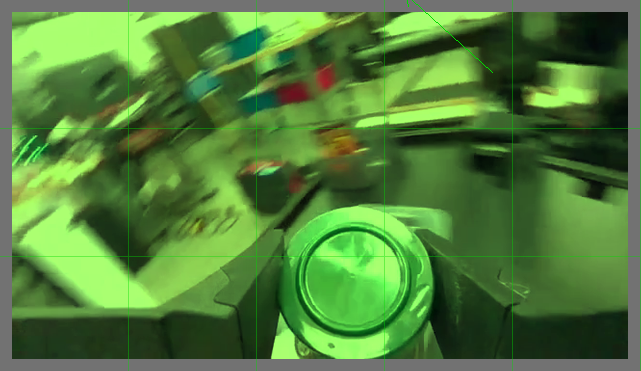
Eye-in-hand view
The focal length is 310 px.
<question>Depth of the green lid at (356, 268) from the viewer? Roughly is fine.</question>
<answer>9 centimeters</answer>
